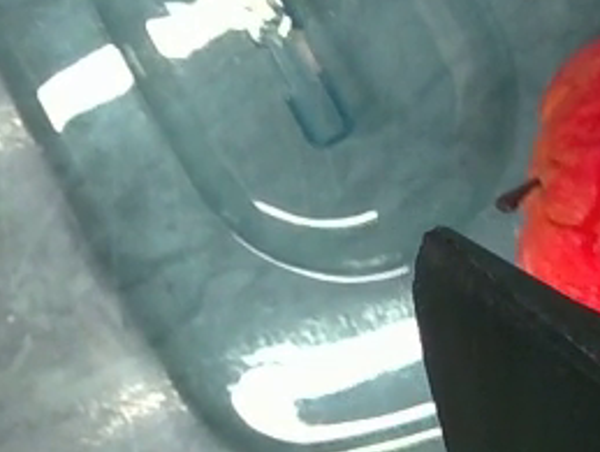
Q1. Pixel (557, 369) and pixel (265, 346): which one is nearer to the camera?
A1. pixel (557, 369)

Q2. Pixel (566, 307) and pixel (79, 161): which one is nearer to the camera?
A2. pixel (566, 307)

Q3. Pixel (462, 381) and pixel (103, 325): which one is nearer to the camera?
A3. pixel (462, 381)

